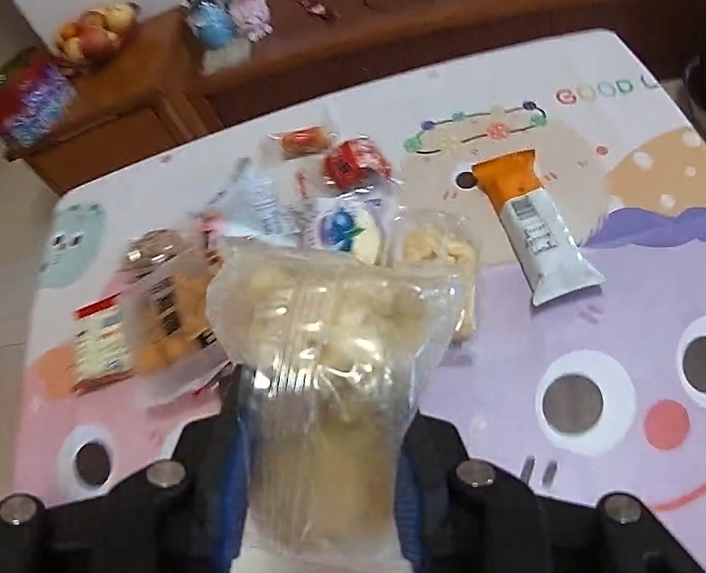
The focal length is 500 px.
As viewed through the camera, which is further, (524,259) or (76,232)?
(76,232)

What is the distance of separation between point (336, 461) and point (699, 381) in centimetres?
27.7

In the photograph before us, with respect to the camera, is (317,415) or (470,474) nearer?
(470,474)

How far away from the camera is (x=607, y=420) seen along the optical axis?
275 mm

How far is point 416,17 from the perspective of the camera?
1.020 meters

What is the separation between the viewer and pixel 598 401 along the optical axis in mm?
282

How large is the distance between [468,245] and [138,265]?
10.73 inches

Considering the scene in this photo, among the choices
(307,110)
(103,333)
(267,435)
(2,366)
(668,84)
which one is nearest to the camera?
(267,435)

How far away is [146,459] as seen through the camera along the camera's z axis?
0.340 m

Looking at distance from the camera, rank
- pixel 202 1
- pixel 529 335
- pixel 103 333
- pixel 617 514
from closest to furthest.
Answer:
pixel 617 514 → pixel 529 335 → pixel 103 333 → pixel 202 1

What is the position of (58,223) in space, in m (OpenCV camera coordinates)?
(-0.346, -0.069, 0.508)

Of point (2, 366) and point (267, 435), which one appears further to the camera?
point (2, 366)

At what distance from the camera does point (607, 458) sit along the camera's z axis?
26.4cm

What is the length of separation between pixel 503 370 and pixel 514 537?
0.837 ft

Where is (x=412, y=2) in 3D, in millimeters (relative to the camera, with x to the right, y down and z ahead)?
(155, -679, 1056)

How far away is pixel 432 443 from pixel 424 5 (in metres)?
1.182

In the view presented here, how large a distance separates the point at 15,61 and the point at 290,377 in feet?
4.525

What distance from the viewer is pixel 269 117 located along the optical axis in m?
0.488

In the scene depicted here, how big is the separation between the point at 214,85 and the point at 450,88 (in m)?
0.857

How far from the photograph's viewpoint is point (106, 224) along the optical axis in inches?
18.85

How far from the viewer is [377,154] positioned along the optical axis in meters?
0.397

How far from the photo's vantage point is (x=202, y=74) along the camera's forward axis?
1125 millimetres

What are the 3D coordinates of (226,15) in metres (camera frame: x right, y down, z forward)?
(-0.320, -0.697, 1.119)
